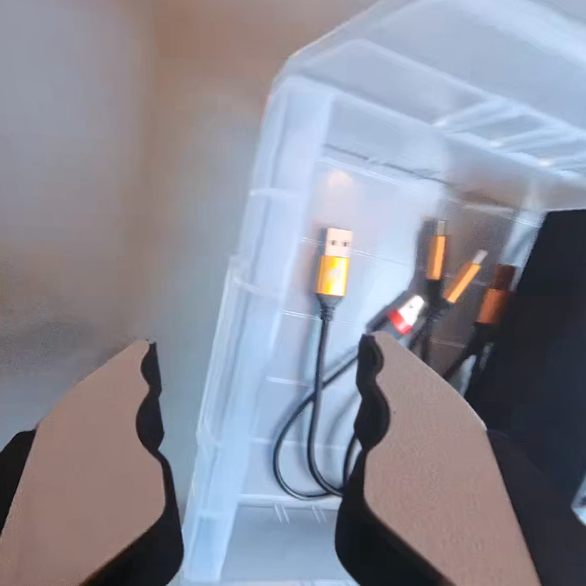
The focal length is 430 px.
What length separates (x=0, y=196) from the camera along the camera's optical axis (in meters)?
0.17

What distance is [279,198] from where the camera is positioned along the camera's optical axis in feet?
0.50

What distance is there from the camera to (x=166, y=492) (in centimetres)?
6.9

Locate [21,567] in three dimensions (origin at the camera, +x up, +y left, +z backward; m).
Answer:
(-0.041, 0.041, -0.055)

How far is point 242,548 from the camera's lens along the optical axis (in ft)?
0.62

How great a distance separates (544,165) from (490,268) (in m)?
0.07

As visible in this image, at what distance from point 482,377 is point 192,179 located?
0.595 ft

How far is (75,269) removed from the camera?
0.18 meters

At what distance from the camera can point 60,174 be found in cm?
17.3

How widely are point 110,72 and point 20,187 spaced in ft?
0.18

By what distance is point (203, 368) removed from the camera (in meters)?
0.20

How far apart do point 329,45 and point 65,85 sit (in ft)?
0.34

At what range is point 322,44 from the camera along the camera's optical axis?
13.4cm

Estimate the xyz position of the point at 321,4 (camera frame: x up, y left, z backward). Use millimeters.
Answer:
(111, -9, -196)

